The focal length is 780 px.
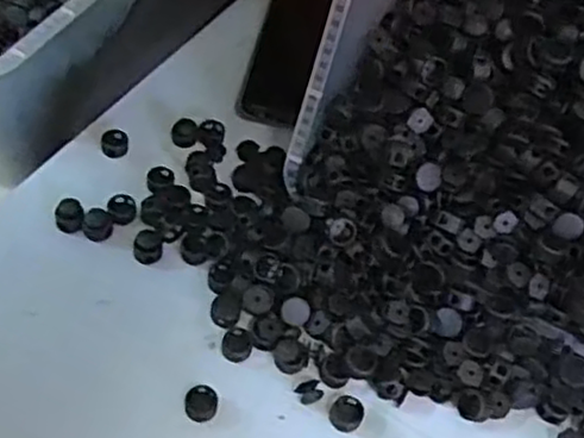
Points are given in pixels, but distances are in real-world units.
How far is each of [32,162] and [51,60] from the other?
0.233 feet

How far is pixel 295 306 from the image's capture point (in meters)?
0.433

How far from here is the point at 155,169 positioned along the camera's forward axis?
492 mm

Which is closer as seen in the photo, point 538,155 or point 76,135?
point 538,155

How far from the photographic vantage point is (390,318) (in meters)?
0.428

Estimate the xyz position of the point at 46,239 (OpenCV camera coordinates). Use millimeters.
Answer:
(-143, 12, 455)

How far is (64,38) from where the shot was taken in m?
0.467

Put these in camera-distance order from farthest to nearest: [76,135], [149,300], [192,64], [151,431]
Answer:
[192,64] > [76,135] > [149,300] > [151,431]

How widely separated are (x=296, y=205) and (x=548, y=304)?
15.0 cm

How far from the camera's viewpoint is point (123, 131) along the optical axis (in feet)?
1.676

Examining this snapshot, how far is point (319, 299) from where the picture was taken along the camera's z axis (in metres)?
0.433

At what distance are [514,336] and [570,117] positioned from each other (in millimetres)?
123

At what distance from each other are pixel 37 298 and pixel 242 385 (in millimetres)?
127

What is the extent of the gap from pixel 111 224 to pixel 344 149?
0.478 ft

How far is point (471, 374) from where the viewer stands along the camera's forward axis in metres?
0.416

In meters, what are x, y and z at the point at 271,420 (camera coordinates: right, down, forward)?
(-0.011, 0.105, 0.405)

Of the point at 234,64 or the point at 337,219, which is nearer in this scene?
the point at 337,219

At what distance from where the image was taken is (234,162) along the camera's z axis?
0.506m

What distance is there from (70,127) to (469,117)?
251 mm

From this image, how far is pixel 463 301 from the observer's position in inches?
16.95

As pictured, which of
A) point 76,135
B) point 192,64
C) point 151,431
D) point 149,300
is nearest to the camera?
point 151,431

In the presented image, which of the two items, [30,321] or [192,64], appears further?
[192,64]

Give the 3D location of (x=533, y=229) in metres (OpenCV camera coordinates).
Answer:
(0.131, 0.005, 0.425)
